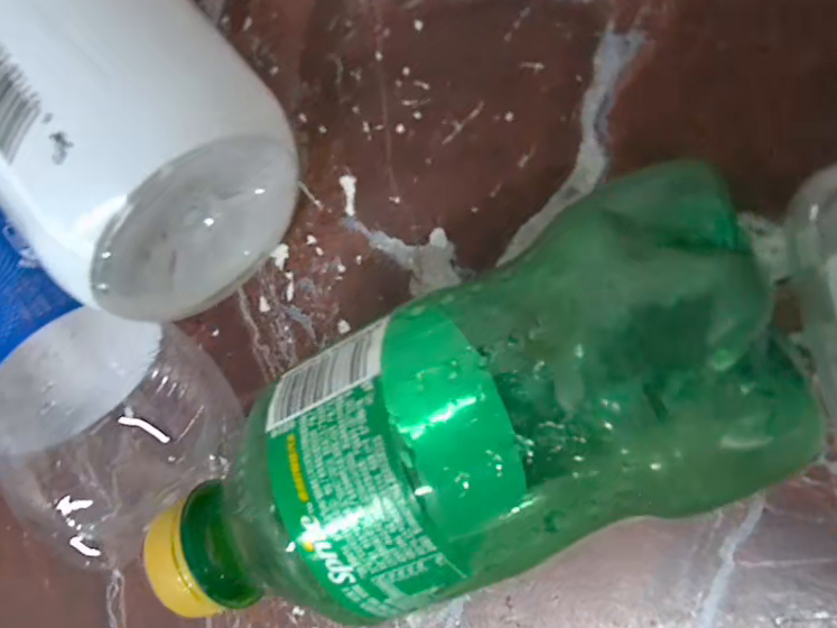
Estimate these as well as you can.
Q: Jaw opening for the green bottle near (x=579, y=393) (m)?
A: That'd be about 0.056 m.
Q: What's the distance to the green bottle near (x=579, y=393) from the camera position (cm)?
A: Its depth is about 13.2 cm.
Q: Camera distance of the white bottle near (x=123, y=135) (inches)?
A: I'd say 6.1 in.
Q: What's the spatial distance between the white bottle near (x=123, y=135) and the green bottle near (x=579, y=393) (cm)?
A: Approximately 10.4 cm.
